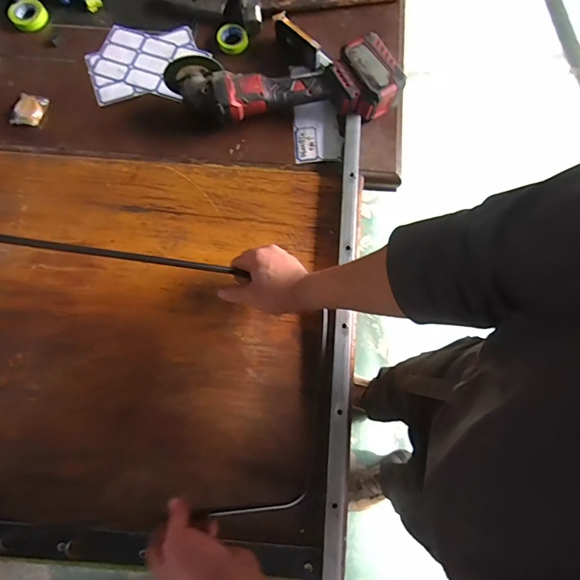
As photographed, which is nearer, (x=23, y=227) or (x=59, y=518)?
(x=59, y=518)

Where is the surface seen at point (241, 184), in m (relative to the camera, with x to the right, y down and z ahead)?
(-0.086, -0.188, 0.709)

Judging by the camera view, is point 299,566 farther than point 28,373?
No

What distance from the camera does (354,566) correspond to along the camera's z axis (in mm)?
1263

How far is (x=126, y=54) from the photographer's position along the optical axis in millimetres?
786

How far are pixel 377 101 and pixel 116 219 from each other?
50.0 cm

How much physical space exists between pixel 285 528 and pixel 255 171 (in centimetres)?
58.0

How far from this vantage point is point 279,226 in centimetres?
69.1

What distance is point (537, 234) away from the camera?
312 millimetres

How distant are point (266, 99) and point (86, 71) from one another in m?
0.379

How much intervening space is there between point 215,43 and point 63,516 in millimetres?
852

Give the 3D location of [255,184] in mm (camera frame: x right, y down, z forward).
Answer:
(-61, -188, 707)

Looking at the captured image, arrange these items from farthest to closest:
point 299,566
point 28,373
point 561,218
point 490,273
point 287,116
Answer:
point 287,116, point 28,373, point 299,566, point 490,273, point 561,218

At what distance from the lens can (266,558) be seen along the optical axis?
0.567m

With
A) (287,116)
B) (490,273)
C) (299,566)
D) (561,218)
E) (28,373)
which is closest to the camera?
(561,218)

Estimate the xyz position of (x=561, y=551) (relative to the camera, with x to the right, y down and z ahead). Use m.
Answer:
(0.211, 0.204, 0.310)

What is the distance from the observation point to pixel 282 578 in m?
0.563

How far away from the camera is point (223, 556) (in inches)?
16.62

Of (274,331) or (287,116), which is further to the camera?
(287,116)

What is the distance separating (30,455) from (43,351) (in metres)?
0.159

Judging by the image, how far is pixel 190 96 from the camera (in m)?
0.678

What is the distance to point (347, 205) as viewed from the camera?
66.5 centimetres

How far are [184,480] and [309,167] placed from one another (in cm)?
55.5
